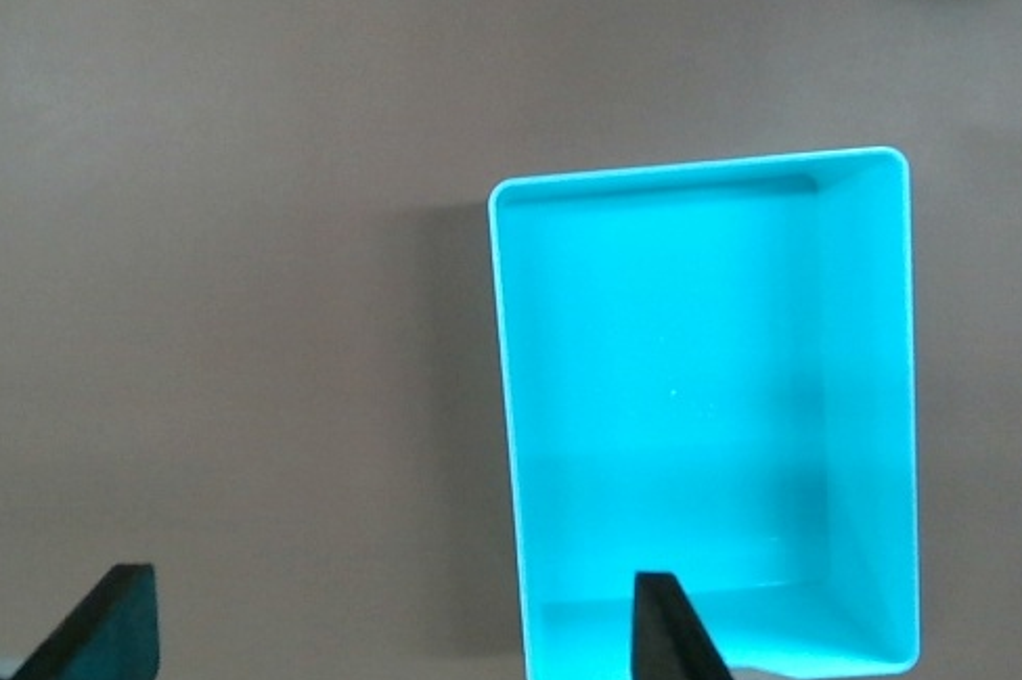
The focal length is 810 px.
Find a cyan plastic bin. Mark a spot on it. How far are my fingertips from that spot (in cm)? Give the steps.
Where the fingertips would meet: at (402, 584), depth ~ 16.4 cm
Cyan plastic bin: at (704, 319), depth ~ 57.6 cm
Ahead = object depth - fingertip depth = 57.6 - 16.4 = 41.2 cm
Right of the fingertips ~ 18.8 cm
Down from the fingertips ~ -3.9 cm
Total distance = sqrt(ahead**2 + right**2 + down**2) = sqrt(41.2**2 + 18.8**2 + (-3.9)**2) = 45.5 cm
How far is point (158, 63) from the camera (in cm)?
56.4
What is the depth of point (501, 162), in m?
0.569
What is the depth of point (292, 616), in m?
0.604
